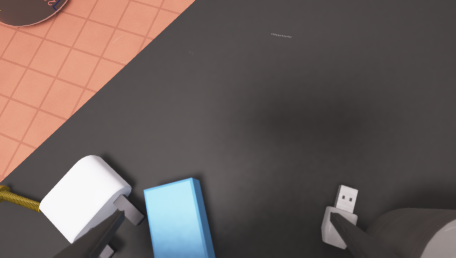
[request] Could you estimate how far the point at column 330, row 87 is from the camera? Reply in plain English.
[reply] The depth of the point at column 330, row 87 is 6 inches.
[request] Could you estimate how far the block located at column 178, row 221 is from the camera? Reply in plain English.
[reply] The depth of the block located at column 178, row 221 is 5 inches.
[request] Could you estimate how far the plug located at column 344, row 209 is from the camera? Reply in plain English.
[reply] The depth of the plug located at column 344, row 209 is 5 inches.
